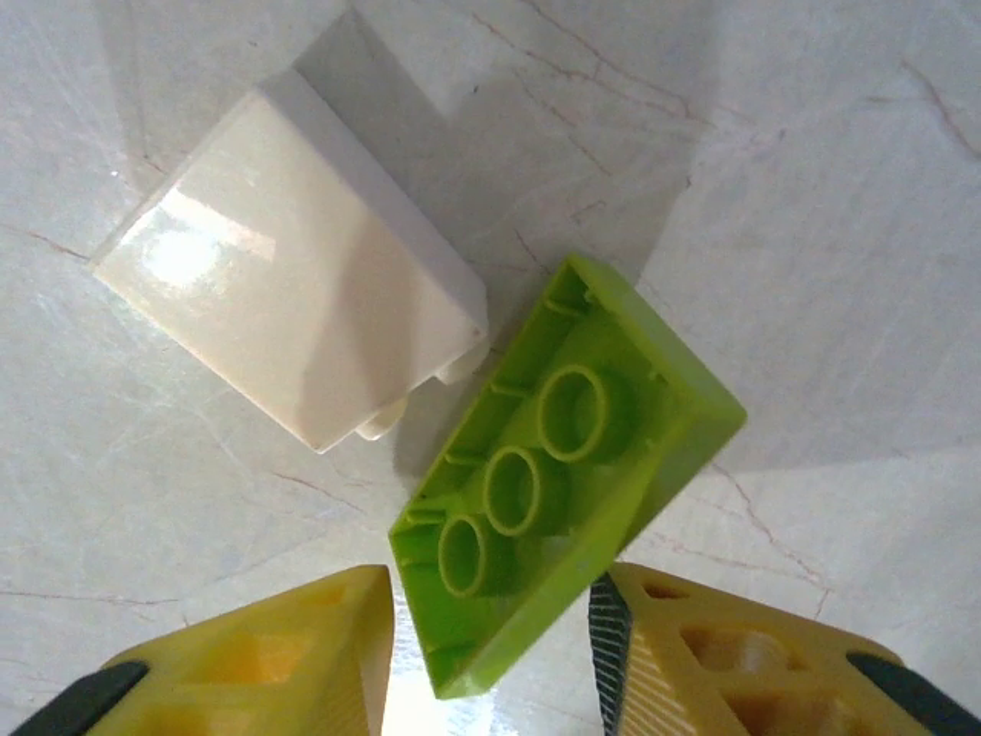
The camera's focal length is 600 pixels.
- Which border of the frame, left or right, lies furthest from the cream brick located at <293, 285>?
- Right
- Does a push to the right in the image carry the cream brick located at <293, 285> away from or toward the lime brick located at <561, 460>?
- Toward
